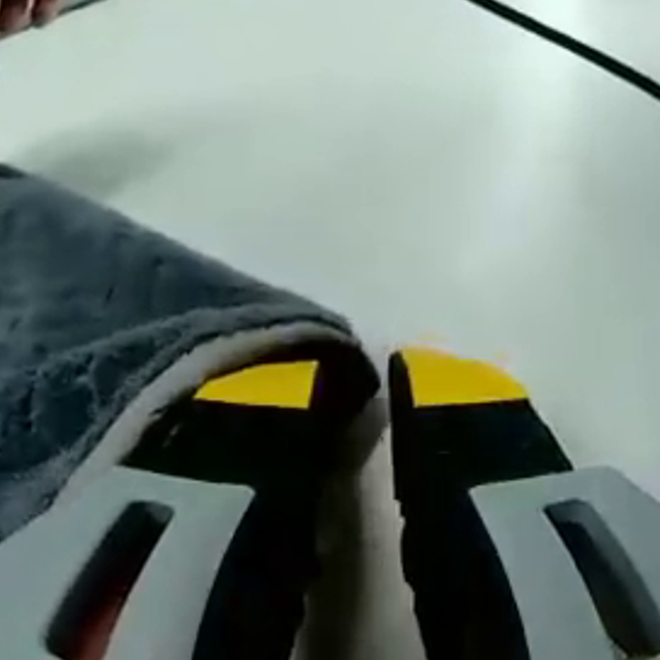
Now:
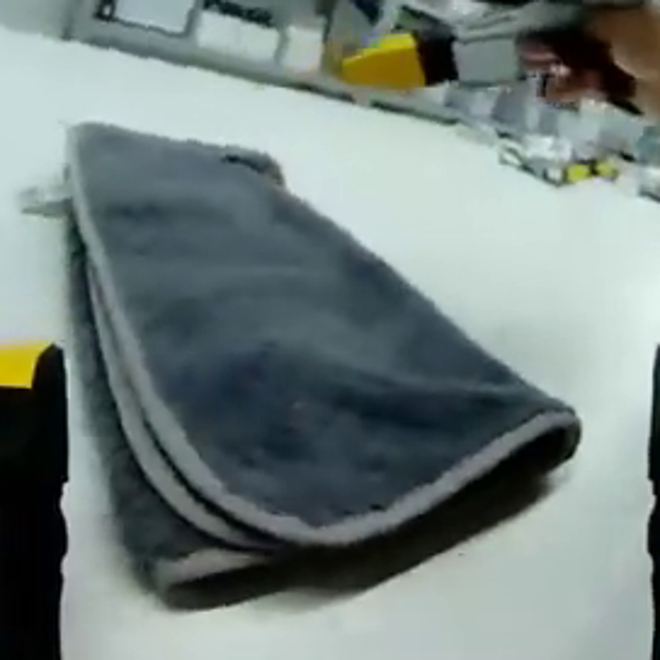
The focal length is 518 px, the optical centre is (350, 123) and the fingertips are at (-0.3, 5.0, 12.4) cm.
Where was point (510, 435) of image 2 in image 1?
[133, 409]
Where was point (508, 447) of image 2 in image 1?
[134, 432]
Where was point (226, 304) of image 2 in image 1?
out of view
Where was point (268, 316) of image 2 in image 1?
out of view
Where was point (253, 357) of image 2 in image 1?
out of view
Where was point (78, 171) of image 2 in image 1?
out of view
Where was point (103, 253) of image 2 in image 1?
out of view
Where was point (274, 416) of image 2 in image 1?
out of view
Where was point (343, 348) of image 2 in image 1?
out of view
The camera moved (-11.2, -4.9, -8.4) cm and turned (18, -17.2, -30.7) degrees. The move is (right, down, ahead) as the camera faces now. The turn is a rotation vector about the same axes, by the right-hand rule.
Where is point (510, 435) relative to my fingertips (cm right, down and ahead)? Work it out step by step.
In image 1: (133, 409)
Lens distortion: too large to triangulate
Depth by eye ≈ 15.6 cm
Right of the camera ≈ 5.8 cm
Down from the camera ≈ 11.3 cm
From the fingertips = (right, down, depth) - fingertips = (5.8, 11.3, 15.6) - (-0.3, 5.0, 12.4) = (6.1, 6.3, 3.2) cm
Between the fingers? no
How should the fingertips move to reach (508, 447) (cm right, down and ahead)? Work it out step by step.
In image 1: (134, 432)
Lens distortion: too large to triangulate
Depth by eye ≈ 15.2 cm
Right of the camera ≈ 5.7 cm
Down from the camera ≈ 11.6 cm
From the fingertips = (right, down, depth) - fingertips = (5.7, 11.6, 15.2) - (-0.3, 5.0, 12.4) = (6.0, 6.6, 2.8) cm
Between the fingers? no
